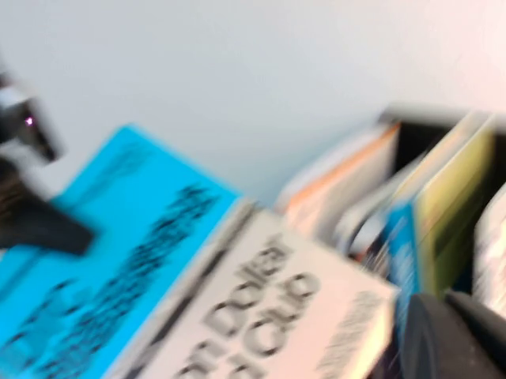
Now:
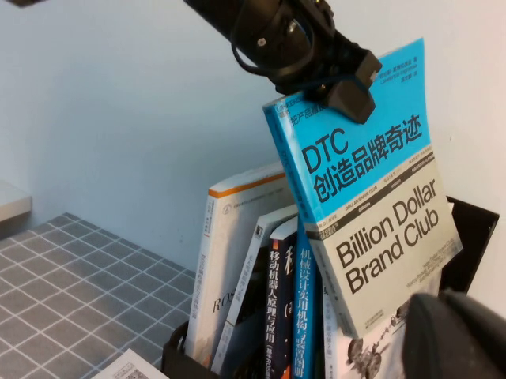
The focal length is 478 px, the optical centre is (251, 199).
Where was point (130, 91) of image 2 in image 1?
[182, 105]
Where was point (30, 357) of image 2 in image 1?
out of view
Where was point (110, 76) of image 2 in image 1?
[159, 95]
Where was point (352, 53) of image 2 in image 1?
moved
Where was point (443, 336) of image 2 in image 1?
on the gripper
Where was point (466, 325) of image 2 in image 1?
on the gripper
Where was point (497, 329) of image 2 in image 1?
on the gripper
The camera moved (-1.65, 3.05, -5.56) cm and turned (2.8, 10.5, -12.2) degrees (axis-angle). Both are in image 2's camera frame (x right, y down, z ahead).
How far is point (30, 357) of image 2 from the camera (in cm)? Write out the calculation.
Same point in image 1: out of view, so can't triangulate
Estimated depth ≈ 58.3 cm
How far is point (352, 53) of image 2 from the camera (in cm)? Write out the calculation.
Same point in image 1: it moved, so can't triangulate
Estimated depth ≈ 35.3 cm
